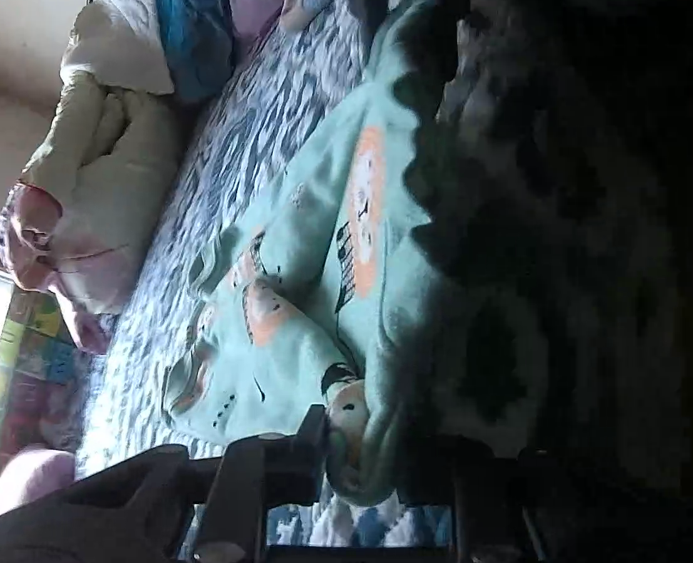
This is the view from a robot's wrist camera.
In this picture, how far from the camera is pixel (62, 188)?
0.856 metres from the camera.

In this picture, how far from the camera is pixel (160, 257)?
0.815 metres from the camera.

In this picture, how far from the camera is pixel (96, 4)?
0.942 metres from the camera.

